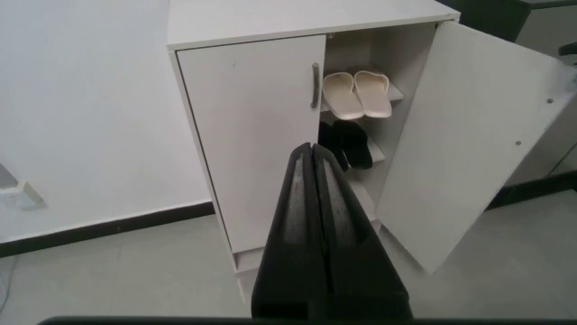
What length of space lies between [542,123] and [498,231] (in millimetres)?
782

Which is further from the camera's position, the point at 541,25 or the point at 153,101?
the point at 153,101

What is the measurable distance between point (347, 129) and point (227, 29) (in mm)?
525

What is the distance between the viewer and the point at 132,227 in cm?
105.6

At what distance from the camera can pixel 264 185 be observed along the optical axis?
687 mm

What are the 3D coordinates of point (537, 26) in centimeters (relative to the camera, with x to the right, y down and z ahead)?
(50.7, -28.1, 59.3)

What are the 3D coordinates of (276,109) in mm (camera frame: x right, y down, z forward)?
(-21, -105, 551)

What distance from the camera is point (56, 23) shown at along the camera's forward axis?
0.61 m

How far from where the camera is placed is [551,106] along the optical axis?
1.536 feet

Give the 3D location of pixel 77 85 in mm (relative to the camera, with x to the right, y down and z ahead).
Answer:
(-500, -192, 698)

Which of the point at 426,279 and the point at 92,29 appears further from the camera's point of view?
the point at 426,279

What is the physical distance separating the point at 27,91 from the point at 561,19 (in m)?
1.17

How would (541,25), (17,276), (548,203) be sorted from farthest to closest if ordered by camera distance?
(548,203) > (17,276) > (541,25)

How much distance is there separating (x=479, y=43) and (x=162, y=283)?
3.404 ft

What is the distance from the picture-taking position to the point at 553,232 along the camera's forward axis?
110.2 centimetres

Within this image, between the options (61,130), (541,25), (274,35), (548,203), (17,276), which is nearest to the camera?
(274,35)

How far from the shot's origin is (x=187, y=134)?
2.820 feet

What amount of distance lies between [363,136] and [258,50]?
48.5 centimetres

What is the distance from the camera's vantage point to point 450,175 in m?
0.67

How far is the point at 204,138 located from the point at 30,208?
75.2cm

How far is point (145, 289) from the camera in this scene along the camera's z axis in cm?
93.3

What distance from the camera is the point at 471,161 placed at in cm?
60.8
